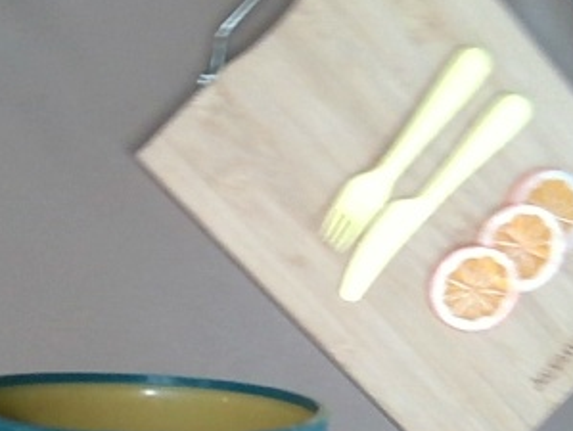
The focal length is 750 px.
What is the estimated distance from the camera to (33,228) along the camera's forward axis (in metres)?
0.455

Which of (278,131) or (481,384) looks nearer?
(278,131)

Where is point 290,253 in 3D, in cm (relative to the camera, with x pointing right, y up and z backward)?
(0.2, -2.5, -48.5)

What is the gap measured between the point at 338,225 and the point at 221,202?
0.078m

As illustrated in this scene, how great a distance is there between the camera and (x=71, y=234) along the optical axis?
1.515 ft

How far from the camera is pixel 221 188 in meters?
0.473

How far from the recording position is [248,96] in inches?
18.77

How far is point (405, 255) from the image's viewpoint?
1.659 ft

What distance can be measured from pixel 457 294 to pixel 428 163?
88 millimetres

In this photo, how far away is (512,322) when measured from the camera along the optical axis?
1.734 ft

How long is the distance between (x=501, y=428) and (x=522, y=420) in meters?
0.016

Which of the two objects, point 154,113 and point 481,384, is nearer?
point 154,113

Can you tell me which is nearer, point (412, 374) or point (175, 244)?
point (175, 244)

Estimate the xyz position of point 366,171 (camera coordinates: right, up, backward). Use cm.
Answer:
(5.0, 2.7, -49.7)

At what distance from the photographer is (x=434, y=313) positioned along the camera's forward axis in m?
0.512

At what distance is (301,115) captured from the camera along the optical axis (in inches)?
19.14

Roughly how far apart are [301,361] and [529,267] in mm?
165

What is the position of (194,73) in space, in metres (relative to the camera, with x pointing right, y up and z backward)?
(-0.060, 0.090, -0.483)

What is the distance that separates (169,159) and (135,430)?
31.9cm

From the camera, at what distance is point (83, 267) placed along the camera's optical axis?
18.26 inches

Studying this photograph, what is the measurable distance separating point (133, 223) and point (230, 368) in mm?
117
